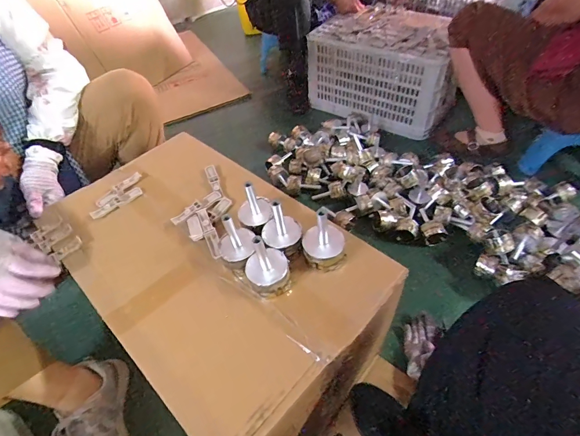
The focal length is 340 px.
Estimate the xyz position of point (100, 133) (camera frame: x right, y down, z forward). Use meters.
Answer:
(-0.432, -0.192, 0.761)

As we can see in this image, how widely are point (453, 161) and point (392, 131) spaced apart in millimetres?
336

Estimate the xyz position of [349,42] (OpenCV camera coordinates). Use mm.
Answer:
(220, -658, 1272)

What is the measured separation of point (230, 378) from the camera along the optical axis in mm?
436

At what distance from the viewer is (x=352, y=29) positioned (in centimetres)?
128.5

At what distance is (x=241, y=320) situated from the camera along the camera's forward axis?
49.1 cm

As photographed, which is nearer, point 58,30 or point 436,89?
point 436,89

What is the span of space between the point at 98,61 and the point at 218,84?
583 millimetres

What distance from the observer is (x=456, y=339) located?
752 mm

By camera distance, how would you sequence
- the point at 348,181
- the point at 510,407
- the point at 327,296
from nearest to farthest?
the point at 327,296
the point at 510,407
the point at 348,181

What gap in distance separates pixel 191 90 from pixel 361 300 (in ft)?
5.900

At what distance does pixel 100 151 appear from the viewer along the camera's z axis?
0.780 meters

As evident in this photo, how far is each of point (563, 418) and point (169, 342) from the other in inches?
28.59

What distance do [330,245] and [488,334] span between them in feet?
1.528

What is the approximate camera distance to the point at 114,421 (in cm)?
67.5

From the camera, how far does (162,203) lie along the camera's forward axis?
65.8 centimetres

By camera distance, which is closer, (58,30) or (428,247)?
(428,247)

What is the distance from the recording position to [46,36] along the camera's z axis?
0.722 metres

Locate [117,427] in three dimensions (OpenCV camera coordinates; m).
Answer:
(-0.344, 0.417, 0.677)

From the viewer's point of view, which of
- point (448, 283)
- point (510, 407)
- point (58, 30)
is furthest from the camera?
point (58, 30)

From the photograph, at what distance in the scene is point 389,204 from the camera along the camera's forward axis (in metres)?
1.010

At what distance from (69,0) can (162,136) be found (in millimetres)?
1116

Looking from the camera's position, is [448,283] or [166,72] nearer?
[448,283]
